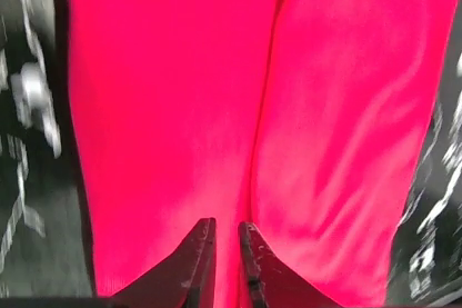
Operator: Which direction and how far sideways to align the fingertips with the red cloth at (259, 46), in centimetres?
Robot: right 1.2
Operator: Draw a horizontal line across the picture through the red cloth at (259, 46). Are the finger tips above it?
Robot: no
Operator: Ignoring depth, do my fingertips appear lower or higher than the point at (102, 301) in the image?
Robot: higher
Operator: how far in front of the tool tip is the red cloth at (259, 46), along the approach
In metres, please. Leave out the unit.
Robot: 0.066
